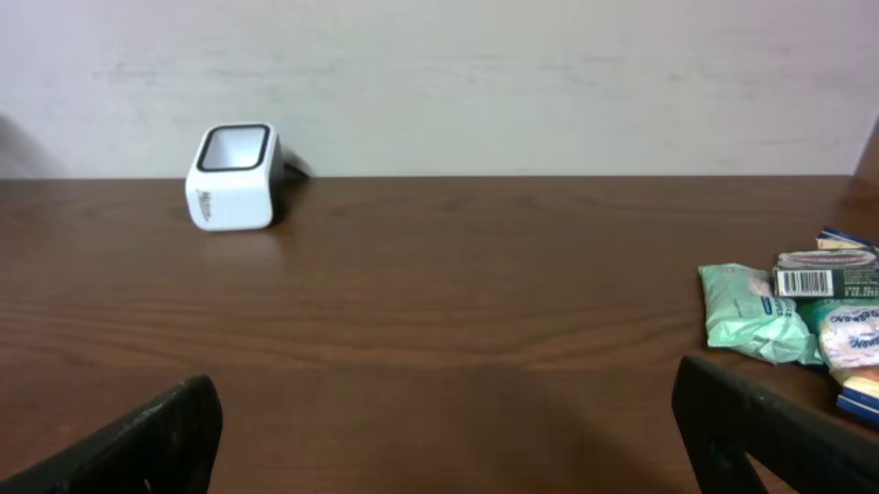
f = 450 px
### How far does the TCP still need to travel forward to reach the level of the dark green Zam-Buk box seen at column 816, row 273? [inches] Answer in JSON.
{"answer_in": 8.5}

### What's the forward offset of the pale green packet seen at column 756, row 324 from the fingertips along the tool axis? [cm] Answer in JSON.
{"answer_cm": 19.2}

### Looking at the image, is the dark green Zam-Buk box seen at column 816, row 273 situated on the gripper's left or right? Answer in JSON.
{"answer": "right"}

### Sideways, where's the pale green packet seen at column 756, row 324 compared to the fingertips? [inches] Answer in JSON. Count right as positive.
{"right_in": 8.9}

